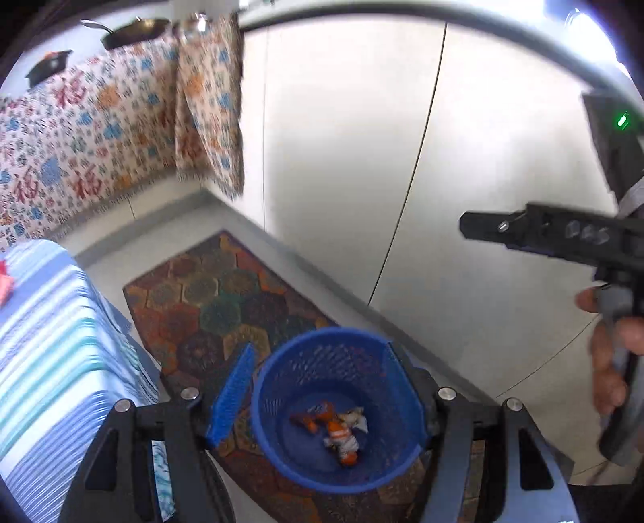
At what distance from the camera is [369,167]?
16.38 inches

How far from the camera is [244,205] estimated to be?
80.2 cm

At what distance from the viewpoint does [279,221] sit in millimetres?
706

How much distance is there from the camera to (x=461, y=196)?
32.5cm

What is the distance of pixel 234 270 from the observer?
0.795 metres

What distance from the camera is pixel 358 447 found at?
423 mm

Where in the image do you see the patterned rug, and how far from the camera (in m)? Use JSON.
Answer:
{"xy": [226, 298], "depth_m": 0.714}

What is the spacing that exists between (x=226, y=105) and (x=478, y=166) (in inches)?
25.70

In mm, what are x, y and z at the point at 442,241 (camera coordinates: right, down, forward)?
(221, -63, 388)

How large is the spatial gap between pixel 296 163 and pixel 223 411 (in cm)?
56.3

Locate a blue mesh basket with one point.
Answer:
[342,354]

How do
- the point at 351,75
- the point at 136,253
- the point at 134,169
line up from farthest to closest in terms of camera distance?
1. the point at 136,253
2. the point at 134,169
3. the point at 351,75

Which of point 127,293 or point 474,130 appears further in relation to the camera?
point 127,293

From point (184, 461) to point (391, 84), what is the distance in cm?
46.7

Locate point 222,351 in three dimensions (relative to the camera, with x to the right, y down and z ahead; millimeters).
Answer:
(-247, 192, 592)

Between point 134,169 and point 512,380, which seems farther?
point 134,169

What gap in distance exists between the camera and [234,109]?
555 mm

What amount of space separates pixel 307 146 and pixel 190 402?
1.758 ft

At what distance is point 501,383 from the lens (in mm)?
407
